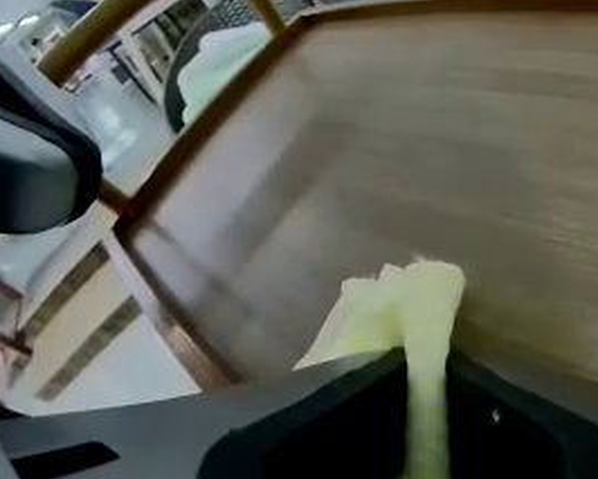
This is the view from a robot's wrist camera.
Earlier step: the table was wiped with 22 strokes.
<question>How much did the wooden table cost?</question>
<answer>Can't tell from the photo.</answer>
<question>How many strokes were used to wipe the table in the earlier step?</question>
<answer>The table was wiped with 22 strokes.</answer>
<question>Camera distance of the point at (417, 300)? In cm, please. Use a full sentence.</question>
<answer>The point at (417, 300) appears at a camera distance of 10.5 centimetres.</answer>
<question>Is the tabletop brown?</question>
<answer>Yes, the tabletop is brown.</answer>
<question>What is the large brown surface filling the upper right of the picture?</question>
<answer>A wooden tabletop.</answer>
